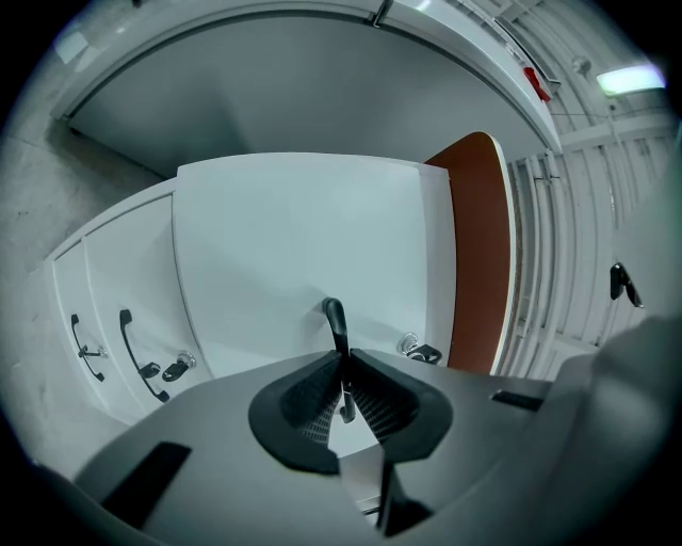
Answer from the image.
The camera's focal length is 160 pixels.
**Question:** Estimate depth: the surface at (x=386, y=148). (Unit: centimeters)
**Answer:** From where the picture was taken, the surface at (x=386, y=148) is about 50.8 cm away.

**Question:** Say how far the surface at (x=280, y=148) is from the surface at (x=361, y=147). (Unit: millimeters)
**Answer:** The distance of the surface at (x=280, y=148) from the surface at (x=361, y=147) is about 294 mm.

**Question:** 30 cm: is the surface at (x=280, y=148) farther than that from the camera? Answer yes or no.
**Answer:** Yes.

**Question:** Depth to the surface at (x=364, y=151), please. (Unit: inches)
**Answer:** The estimated depth of the surface at (x=364, y=151) from the camera is 21.2 in.

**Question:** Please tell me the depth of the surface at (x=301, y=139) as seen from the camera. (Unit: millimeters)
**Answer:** The estimated depth of the surface at (x=301, y=139) from the camera is 438 mm.

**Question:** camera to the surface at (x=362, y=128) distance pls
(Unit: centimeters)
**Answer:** The camera is separated from the surface at (x=362, y=128) by 39.8 cm.

